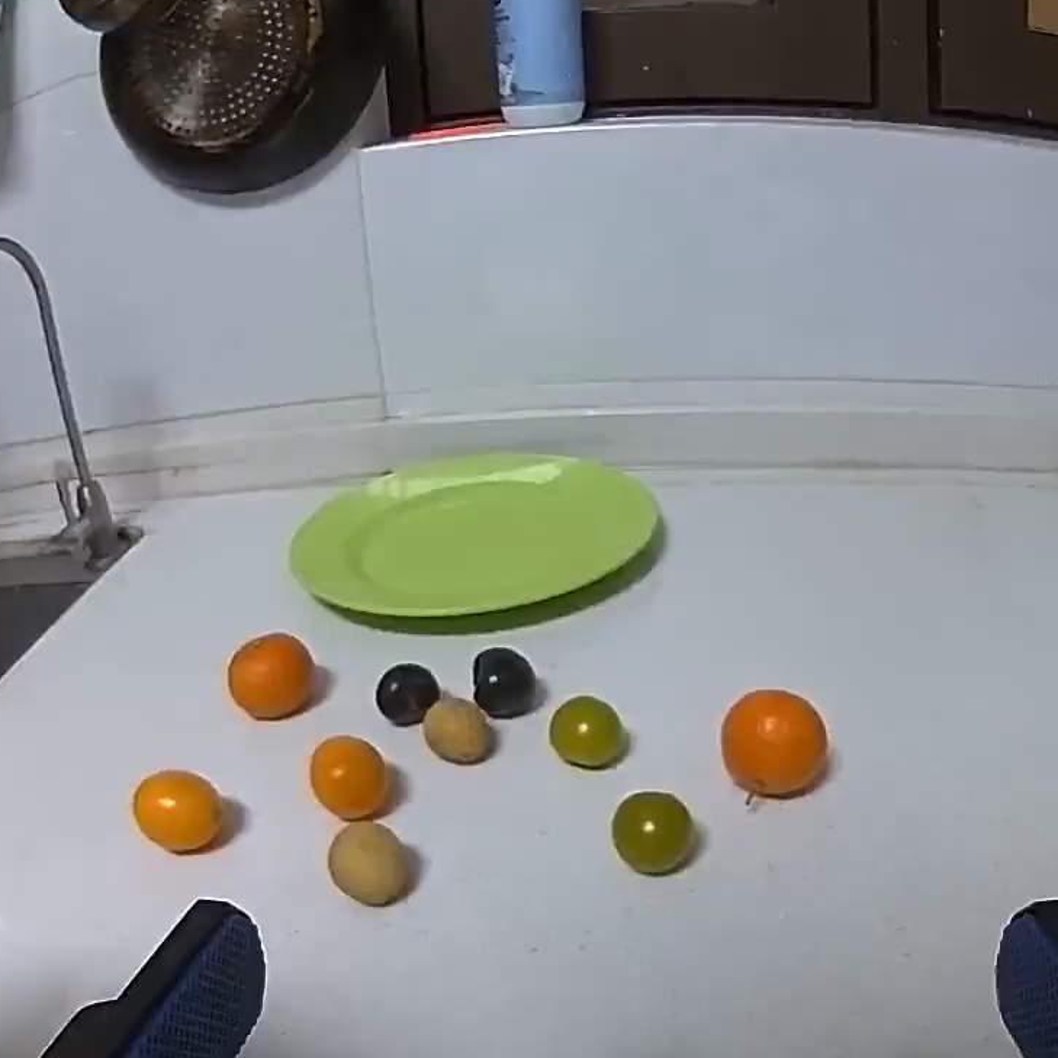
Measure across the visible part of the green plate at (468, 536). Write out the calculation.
Real size ≈ 21.4 cm
Edge pixels: (293, 567), (654, 503)
Size in pixels = sqrt((654 - 293)^2 + (567 - 503)^2) = 367 px
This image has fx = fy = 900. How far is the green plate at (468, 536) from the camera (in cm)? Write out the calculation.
Depth = focal length * real size / size in pixels = 900 * 21.4 / 367 = 52.5 cm
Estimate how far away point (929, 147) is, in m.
0.512
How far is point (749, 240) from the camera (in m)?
0.556
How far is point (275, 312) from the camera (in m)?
0.589
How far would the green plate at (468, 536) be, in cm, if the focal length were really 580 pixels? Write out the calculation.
Depth = focal length * real size / size in pixels = 580 * 21.4 / 367 = 33.8 cm
